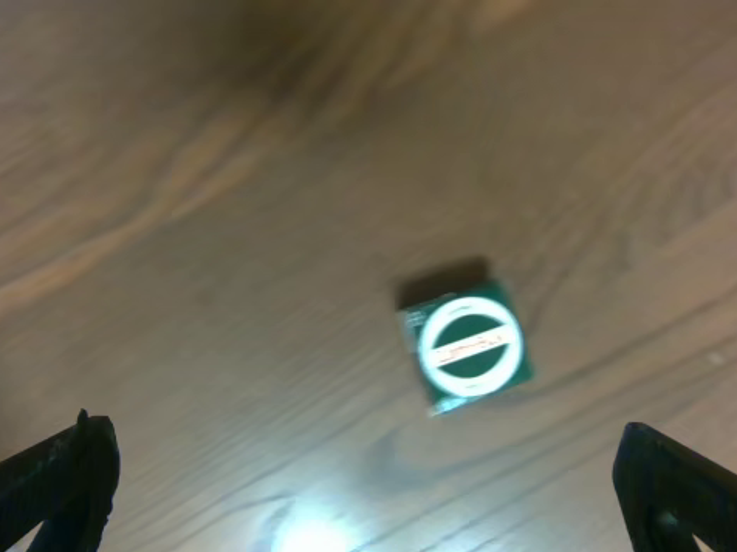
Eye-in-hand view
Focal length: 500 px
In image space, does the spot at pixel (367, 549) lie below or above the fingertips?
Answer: Below.
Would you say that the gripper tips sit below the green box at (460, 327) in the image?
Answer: Yes.
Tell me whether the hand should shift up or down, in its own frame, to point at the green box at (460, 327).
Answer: Down.
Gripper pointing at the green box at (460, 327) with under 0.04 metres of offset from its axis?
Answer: No.
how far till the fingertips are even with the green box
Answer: 0.175 metres.
